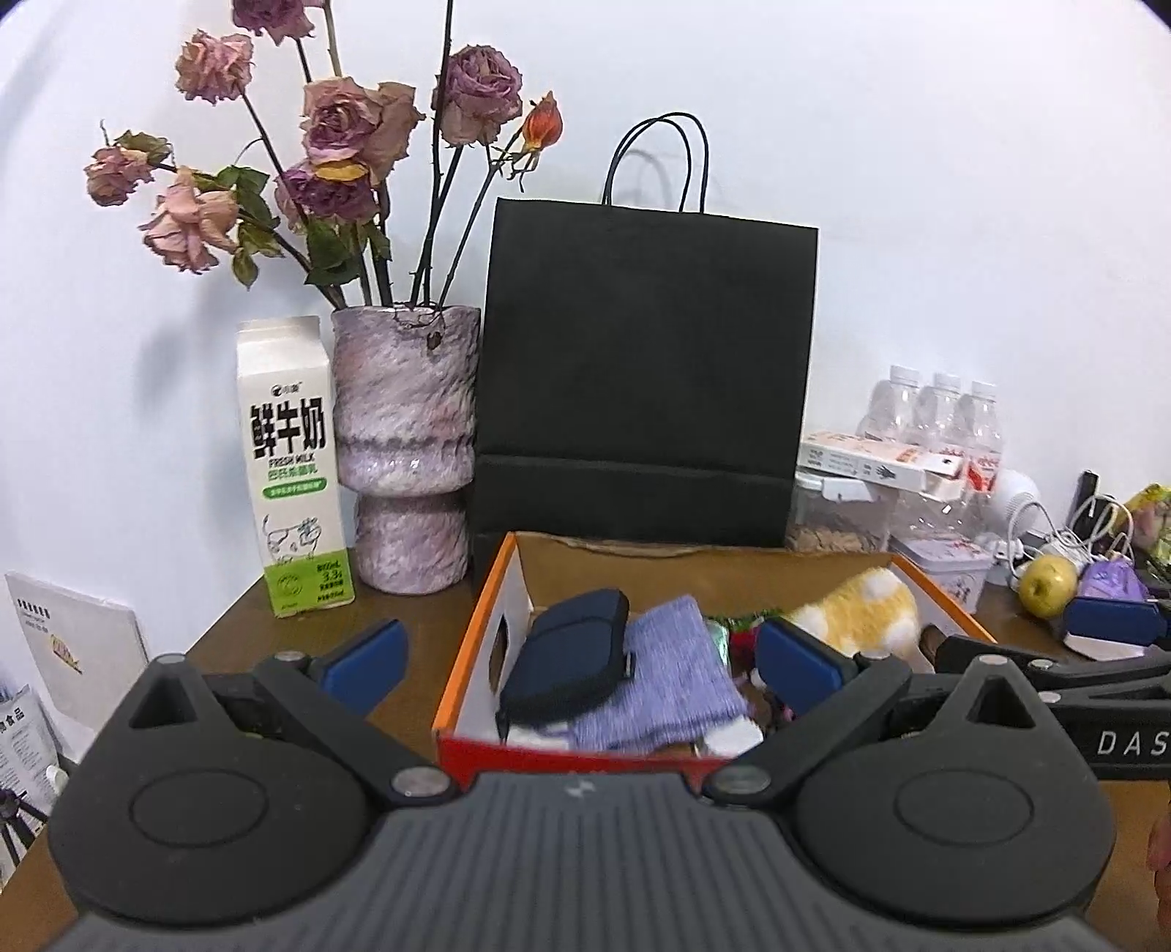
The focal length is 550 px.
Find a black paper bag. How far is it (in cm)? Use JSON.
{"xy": [640, 391], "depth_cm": 40.4}
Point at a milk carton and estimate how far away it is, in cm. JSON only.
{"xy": [282, 365], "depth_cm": 34.8}
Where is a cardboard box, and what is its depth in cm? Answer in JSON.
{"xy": [539, 570], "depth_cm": 42.1}
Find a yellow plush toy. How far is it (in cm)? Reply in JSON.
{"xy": [872, 613], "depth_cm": 27.3}
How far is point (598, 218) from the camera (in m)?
0.372
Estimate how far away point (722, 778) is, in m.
0.060
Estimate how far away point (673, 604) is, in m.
0.356
